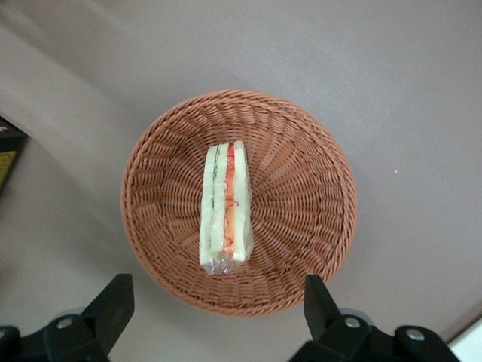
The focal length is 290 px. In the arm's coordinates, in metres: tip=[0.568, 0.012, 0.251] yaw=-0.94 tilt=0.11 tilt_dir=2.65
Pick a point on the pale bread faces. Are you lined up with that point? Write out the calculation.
Pale bread faces: pixel (224, 207)
Going straight down, the gripper lands at: (246, 200)
Offset right in the image ≈ -0.023 m
Offset up in the image ≈ -0.004 m
Image right, in the arm's axes = (cos(yaw), sin(yaw)) = (cos(-0.94), sin(-0.94)) = (0.590, -0.808)
Image up, in the arm's axes = (-sin(yaw), cos(yaw)) = (0.808, 0.590)
Move = offset right * image right + offset up * image up = -0.023 * (0.590, -0.808) + (-0.004) * (0.808, 0.590) = (-0.017, 0.016) m
New position = tip + move = (0.568, 0.012) + (-0.017, 0.016) = (0.551, 0.028) m
Distance to move = sqrt((-0.017)^2 + 0.016^2) = 0.023 m
Lined up (within 0.02 m)? 0.023 >= 0.02, so no
